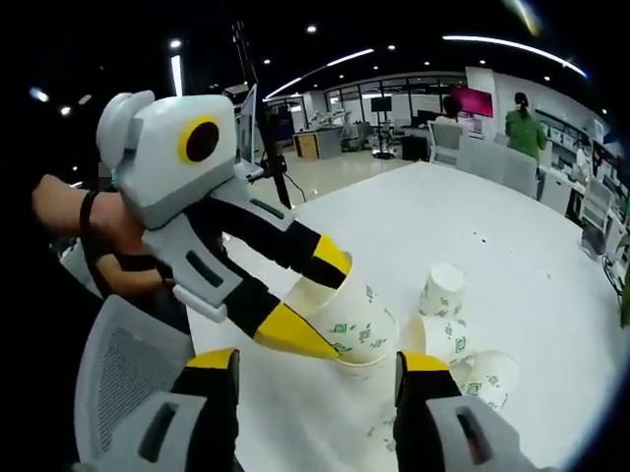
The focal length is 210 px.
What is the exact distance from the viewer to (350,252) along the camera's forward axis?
16.67 inches

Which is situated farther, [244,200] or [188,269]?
[244,200]

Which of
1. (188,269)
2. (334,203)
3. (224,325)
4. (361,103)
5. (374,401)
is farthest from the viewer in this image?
(361,103)

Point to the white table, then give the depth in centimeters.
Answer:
[472, 231], 40.5 centimeters

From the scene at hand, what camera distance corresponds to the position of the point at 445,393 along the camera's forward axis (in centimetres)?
5.2

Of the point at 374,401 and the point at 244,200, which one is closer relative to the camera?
the point at 244,200

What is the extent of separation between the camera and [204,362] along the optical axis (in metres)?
0.079

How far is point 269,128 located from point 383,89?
5.631 meters

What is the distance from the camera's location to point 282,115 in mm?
5214

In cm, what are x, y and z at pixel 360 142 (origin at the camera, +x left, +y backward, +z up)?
(-116.5, -477.6, 290.7)

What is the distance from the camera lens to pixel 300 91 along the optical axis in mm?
5021

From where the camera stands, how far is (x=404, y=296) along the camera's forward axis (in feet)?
1.010

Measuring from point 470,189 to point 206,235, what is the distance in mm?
856

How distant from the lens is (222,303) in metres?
0.099

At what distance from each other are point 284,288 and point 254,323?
0.888ft

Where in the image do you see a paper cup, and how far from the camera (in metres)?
(352, 320), 0.126 metres

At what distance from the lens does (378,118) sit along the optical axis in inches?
143.18

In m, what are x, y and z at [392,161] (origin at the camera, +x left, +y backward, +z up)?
(-1.545, -3.715, 1.856)

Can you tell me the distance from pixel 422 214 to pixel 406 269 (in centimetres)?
23.4
